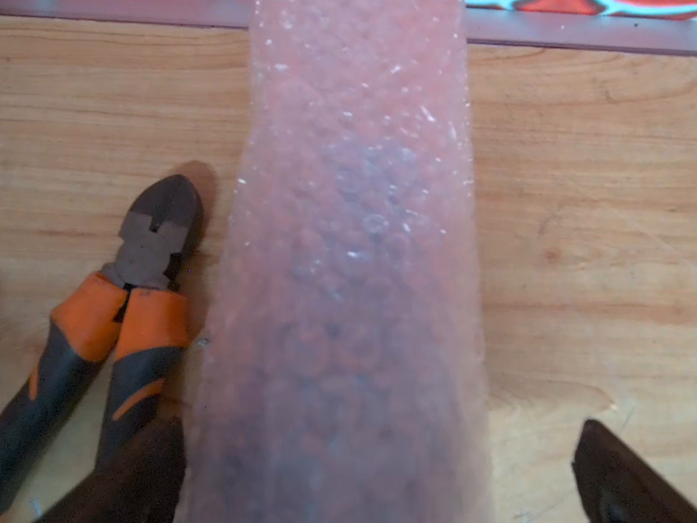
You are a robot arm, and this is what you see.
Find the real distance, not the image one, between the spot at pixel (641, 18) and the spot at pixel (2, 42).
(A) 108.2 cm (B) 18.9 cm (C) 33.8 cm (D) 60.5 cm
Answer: (C) 33.8 cm
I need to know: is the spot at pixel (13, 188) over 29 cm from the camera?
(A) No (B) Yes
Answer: (A) No
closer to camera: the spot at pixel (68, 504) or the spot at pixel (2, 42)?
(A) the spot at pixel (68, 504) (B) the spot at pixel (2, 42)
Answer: (A) the spot at pixel (68, 504)
